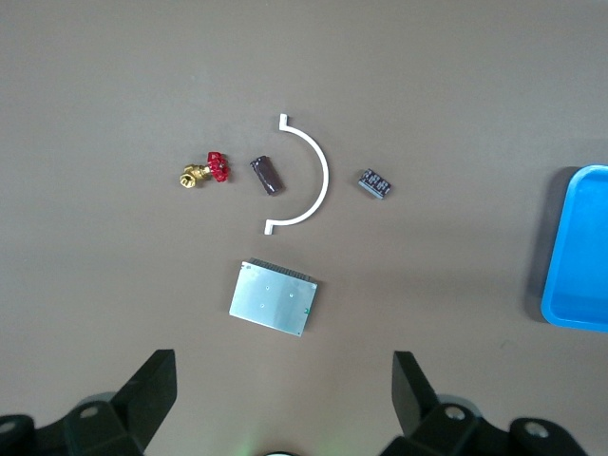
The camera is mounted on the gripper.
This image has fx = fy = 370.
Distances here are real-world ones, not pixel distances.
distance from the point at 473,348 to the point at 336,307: 25.3 centimetres
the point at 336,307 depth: 65.5 centimetres
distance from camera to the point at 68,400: 72.4 centimetres
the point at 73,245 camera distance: 67.2 centimetres
